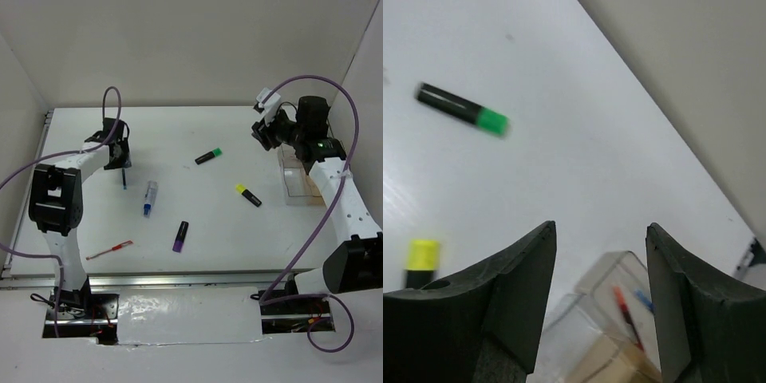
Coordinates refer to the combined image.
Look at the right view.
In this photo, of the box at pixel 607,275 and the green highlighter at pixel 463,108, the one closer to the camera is the green highlighter.
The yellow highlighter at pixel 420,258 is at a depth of 33 centimetres.
